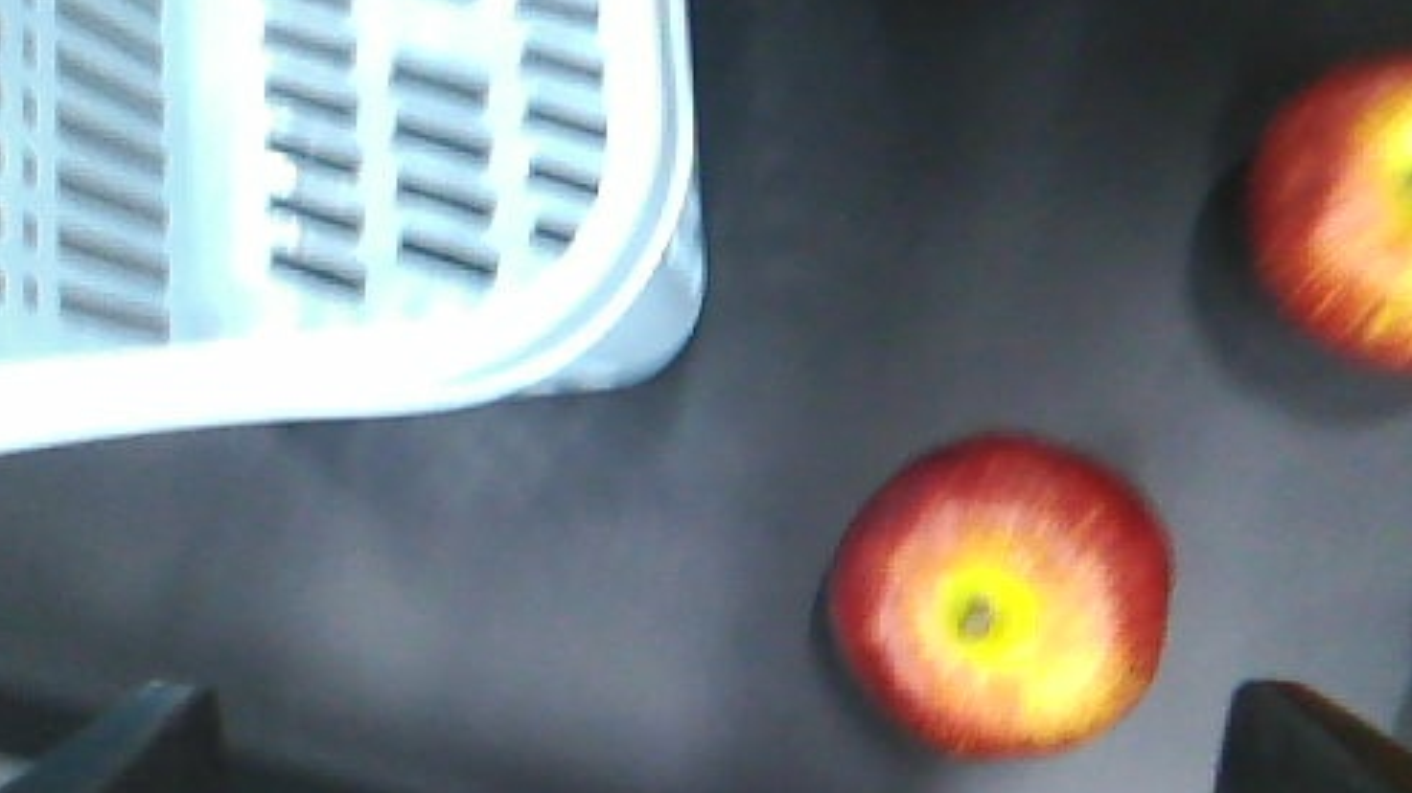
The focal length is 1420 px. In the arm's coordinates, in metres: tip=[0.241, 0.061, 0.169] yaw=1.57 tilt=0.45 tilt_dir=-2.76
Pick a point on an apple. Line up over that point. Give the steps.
Apple: at (1002, 576)
Going straight down, the gripper lands at: (859, 606)
Error right in the picture ≈ 0.031 m
Error up in the picture ≈ 0.008 m
Picture right, in the arm's axes = (cos(yaw), sin(yaw)) = (cos(1.57), sin(1.57)) = (0.001, 1.000)
Picture up, in the arm's axes = (-sin(yaw), cos(yaw)) = (-1.000, 0.001)
Move = error right × picture right + error up × picture up = 0.031 × (0.001, 1.000) + 0.008 × (-1.000, 0.001) = (-0.008, 0.031) m
Goal = tip + move = (0.241, 0.061) + (-0.008, 0.031) = (0.233, 0.092) m
Length of the move = √((-0.008)² + 0.031²) = 0.032 m
Lined up before the move (within 0.02 m)? 0.032 ≥ 0.02, so no
